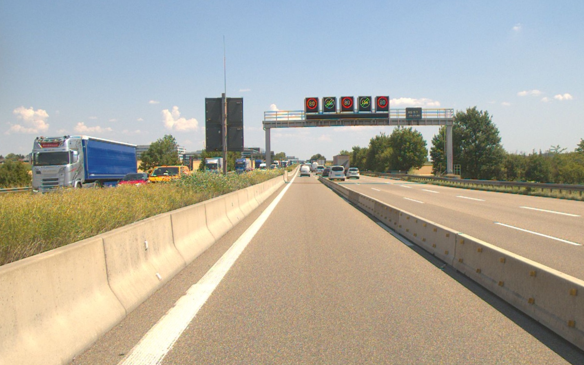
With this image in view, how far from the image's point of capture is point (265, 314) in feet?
23.2

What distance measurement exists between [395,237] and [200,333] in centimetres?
962

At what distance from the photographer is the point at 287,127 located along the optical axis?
7158 cm

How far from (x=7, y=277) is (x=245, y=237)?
10.5 m

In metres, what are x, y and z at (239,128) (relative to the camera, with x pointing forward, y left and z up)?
(31.84, 2.54, 2.49)

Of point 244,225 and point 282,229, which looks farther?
point 244,225

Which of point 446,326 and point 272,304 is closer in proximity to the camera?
point 446,326

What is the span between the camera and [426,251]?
12485 mm

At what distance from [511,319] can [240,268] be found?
4.69 meters

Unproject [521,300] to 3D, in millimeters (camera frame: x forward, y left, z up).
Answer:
(7265, -2555, -1250)

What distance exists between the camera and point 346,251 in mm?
12521

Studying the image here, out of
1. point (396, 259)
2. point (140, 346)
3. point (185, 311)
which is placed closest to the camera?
point (140, 346)

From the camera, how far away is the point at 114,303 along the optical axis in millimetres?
6728

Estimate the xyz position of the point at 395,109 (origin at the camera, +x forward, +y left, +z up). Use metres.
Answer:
(71.04, -11.25, 7.61)

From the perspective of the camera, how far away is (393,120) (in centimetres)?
7141

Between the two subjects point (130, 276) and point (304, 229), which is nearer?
point (130, 276)

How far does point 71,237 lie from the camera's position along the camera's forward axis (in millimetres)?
6876

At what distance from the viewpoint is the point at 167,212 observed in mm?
11106

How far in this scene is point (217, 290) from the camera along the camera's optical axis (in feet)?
28.0

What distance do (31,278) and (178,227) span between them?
18.8 feet

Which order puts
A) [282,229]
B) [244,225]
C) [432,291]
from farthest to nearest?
1. [244,225]
2. [282,229]
3. [432,291]

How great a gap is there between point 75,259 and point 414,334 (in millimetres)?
3175

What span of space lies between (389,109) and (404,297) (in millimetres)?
66432
